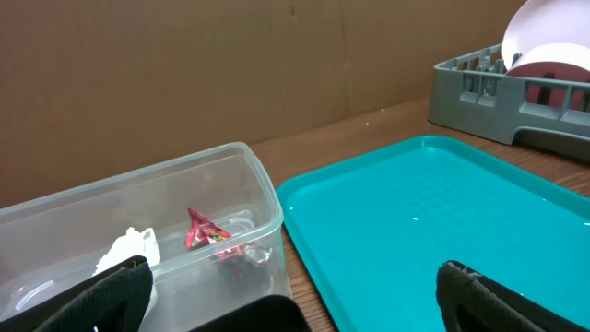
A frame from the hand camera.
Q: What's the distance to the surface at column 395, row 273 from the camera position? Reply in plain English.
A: The depth is 0.290 metres.
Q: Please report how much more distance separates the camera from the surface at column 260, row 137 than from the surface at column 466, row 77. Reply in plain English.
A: That's about 0.117 metres.
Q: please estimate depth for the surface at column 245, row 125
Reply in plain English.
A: 0.607 metres or so.
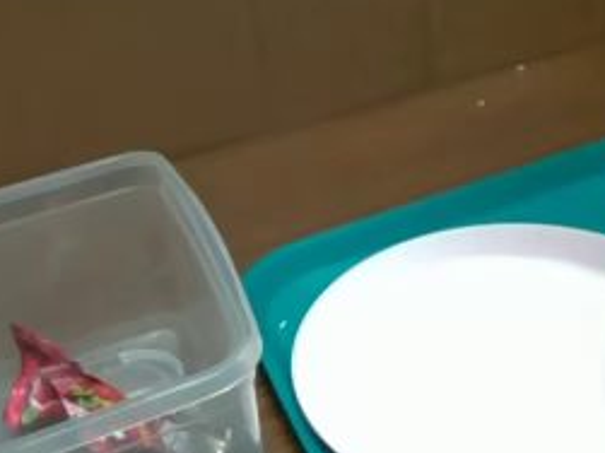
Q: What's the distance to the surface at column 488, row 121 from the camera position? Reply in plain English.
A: The depth is 0.595 metres.
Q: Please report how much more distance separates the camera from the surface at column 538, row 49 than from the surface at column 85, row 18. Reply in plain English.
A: That's about 0.128 metres.
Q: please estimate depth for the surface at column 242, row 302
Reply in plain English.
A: 0.247 metres or so.
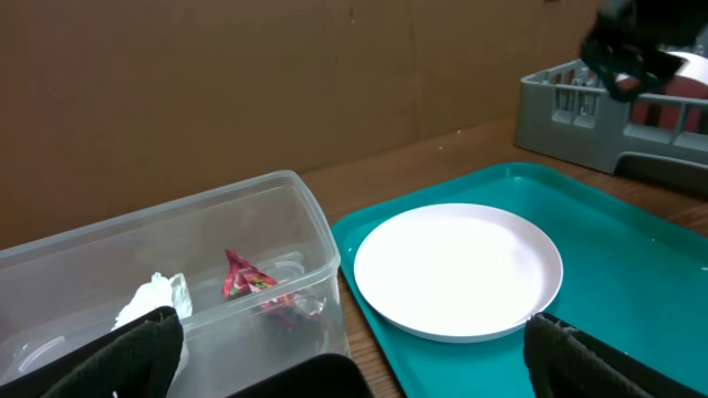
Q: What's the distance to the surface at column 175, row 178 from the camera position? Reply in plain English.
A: The depth is 0.571 metres.
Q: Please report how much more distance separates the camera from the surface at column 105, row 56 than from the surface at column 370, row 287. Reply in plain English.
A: That's about 0.143 metres.
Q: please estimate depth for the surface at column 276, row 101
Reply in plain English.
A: 0.562 metres or so.
